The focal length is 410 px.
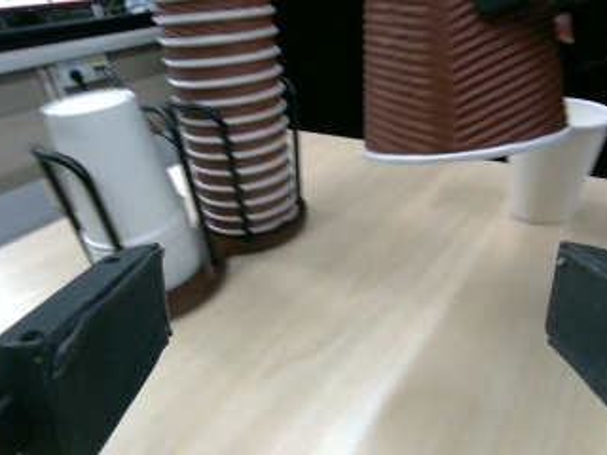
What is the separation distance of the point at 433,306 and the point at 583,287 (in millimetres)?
207

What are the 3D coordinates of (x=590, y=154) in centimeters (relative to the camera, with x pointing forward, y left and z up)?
(29.9, -21.8, 5.5)

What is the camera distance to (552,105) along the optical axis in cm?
15.0

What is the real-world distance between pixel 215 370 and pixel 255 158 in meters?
0.159

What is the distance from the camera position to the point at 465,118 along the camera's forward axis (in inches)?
5.85

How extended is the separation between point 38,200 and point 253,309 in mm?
1873

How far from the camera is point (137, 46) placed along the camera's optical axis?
1.547 meters

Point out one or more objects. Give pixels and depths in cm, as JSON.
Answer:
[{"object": "white cup", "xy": [556, 160], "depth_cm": 30.4}]

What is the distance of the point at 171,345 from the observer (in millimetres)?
278

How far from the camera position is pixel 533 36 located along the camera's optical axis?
0.141 metres

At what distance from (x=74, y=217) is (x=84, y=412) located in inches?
10.63

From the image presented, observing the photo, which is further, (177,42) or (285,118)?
(285,118)

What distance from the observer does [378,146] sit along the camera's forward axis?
0.177m

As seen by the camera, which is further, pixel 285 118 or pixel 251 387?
pixel 285 118

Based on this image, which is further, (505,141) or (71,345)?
(505,141)

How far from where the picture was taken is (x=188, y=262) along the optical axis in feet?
1.042

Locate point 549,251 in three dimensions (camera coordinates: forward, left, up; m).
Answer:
(0.311, -0.192, -0.019)

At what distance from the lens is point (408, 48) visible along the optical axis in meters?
0.152
